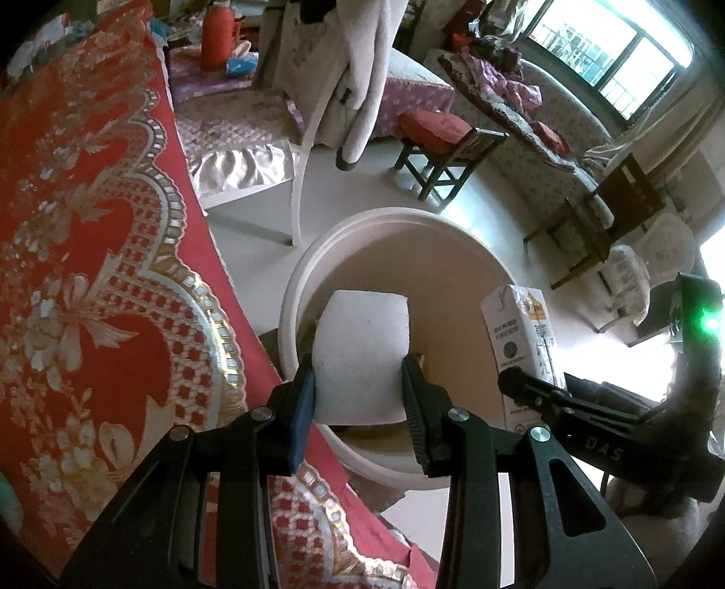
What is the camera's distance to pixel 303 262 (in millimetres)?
220

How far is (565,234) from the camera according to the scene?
1551 mm

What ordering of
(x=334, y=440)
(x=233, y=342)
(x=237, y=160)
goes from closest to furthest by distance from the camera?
(x=233, y=342), (x=334, y=440), (x=237, y=160)

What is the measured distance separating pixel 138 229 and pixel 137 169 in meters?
0.070

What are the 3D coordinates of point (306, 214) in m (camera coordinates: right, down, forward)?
(-0.212, -0.333, 1.100)

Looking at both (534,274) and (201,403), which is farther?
(534,274)

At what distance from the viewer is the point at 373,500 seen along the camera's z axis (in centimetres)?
37.5

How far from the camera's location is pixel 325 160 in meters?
1.260

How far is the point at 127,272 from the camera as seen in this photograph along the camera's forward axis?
0.424 feet

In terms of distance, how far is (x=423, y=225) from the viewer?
28.9 cm

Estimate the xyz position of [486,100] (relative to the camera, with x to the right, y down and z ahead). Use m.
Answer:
(0.959, -1.463, 1.548)

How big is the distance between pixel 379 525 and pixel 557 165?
210.1cm

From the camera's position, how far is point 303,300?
23.0cm

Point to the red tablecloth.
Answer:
(91,272)

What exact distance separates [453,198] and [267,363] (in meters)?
1.513

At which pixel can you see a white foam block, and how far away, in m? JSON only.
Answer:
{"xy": [363, 354], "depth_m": 0.116}

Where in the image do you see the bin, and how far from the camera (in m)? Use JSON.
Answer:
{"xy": [290, 308], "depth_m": 0.200}

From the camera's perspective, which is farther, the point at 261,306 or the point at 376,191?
the point at 376,191

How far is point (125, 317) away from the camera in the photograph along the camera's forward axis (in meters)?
0.120

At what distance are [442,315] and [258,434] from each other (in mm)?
355
